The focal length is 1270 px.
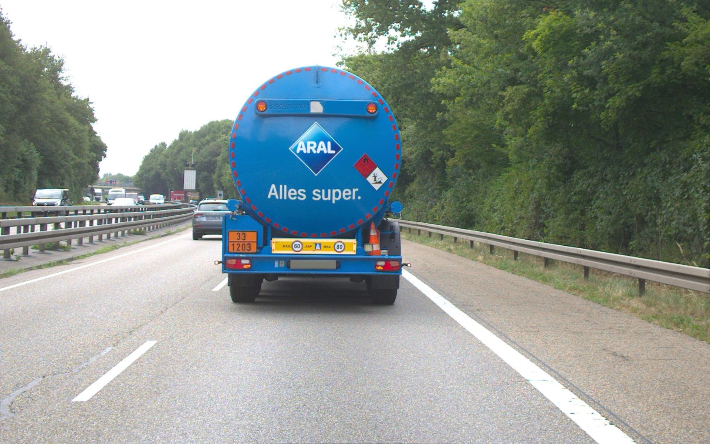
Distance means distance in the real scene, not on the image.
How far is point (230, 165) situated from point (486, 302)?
586cm

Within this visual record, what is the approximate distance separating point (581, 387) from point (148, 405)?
3.63 metres

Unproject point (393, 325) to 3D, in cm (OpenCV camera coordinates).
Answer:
(52, 137, 1627)

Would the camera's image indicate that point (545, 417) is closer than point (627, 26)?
Yes

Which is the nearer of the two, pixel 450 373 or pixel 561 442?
pixel 561 442

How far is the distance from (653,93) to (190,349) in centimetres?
1718

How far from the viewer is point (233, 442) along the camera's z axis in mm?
7891

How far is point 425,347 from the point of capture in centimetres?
1355

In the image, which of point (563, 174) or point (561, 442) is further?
point (563, 174)

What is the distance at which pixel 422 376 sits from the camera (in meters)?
11.0

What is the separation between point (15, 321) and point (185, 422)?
830cm

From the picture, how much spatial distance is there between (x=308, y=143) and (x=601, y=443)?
9.10m

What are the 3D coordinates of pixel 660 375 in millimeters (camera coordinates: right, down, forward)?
(2748, 1401, 11317)

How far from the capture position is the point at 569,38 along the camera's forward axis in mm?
30443

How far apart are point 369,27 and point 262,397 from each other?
182ft

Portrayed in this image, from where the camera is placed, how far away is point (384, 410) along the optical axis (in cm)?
916

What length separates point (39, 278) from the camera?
26.4 metres

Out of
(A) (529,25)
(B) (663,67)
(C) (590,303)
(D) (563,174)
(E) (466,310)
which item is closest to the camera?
(E) (466,310)

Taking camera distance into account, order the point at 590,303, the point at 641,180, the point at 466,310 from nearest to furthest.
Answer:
the point at 466,310 → the point at 590,303 → the point at 641,180

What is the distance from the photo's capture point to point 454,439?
26.3 feet

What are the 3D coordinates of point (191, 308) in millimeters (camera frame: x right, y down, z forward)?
(-2359, 1324, 18561)

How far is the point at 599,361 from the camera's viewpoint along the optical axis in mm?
12433

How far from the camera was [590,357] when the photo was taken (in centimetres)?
1274
